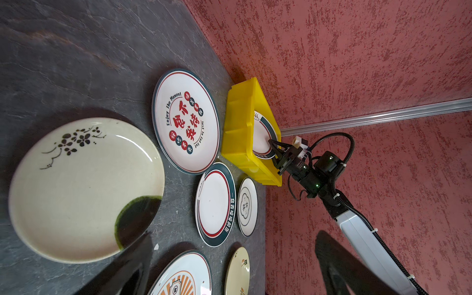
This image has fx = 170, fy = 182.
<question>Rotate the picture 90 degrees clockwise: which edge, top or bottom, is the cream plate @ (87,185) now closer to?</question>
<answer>top</answer>
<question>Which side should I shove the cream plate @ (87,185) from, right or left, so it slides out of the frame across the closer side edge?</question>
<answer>right</answer>
